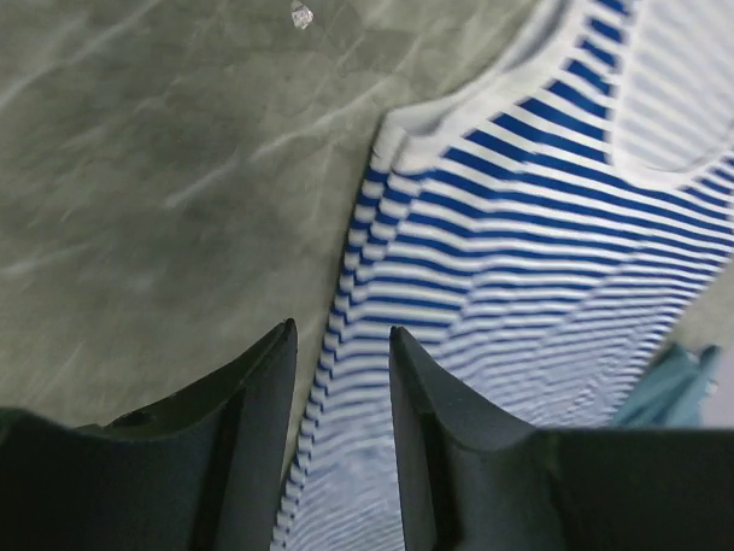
Camera-to-surface at (122, 303) range? (in centimetres)
Answer: 14.3 centimeters
Give me the depth of the surface at (559, 75). (in centimetres)
Answer: 20.0 centimeters
What distance separates the surface at (422, 165) from the camera? (in centimetres)
Answer: 18.2 centimeters
